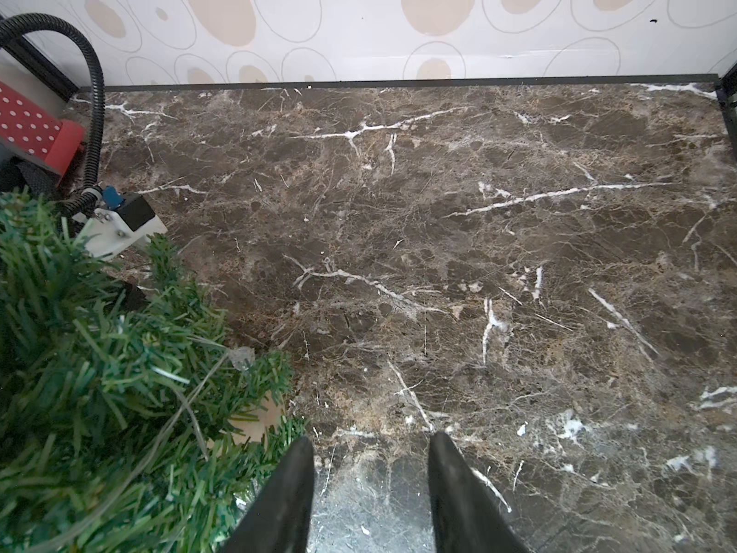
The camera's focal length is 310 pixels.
- the depth at point (x=264, y=107) (centimeters)?
- The camera is separated from point (x=264, y=107) by 53.1 centimeters.
- What's the distance to point (x=727, y=371) from the camera position (centimeters)?
- The depth of point (x=727, y=371) is 30.3 centimeters.
- Does point (x=500, y=189) appear deeper in the image than point (x=418, y=372)?
- yes
- What's the as-the-crow-flies distance from point (x=179, y=286) to point (x=264, y=107) (centimeters)?
- The vector from point (x=179, y=286) to point (x=264, y=107) has a length of 42.0 centimeters.
- Quick one: depth of point (x=379, y=207) (centimeters)?
- The distance from the camera to point (x=379, y=207) is 42.8 centimeters.
- I'm wondering how far point (x=727, y=371) is from point (x=418, y=372). [centimeters]
- The Euclidean distance from point (x=418, y=372) to point (x=727, y=371) measures 30.3 centimeters.
